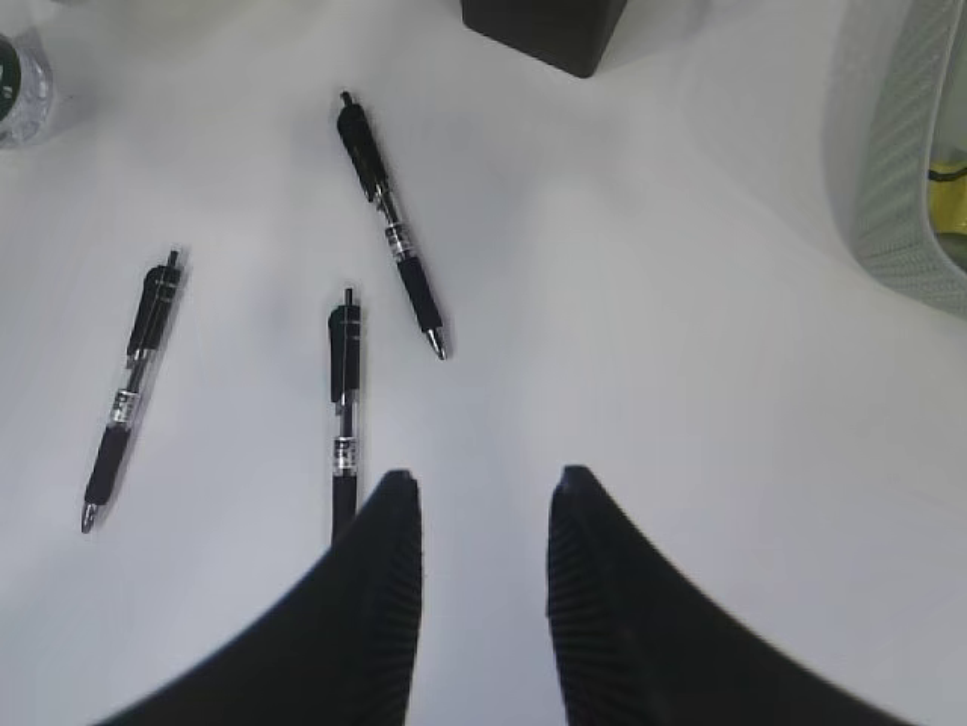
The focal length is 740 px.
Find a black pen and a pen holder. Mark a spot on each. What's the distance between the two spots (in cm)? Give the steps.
Black pen: pixel (354, 127), depth ≈ 38.2 cm
Pen holder: pixel (565, 34), depth ≈ 34.8 cm
Offset in the image plane ≈ 11.0 cm
Depth offset = 38.2 - 34.8 = 3.4 cm
Distance = √(offset in the image plane² + depth offset²) = √(11.0² + 3.4²) = 11.5 cm
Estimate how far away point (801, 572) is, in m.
0.360
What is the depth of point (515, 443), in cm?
37.2
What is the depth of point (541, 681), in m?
0.363
